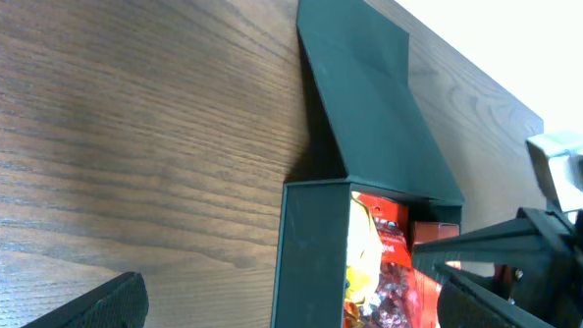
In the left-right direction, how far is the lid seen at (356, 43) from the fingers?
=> It comes to 8.0 cm to the right.
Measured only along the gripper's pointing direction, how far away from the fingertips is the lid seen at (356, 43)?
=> 34.2 cm more.
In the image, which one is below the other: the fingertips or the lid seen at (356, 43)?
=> In the image, the fingertips are below the lid seen at (356, 43).
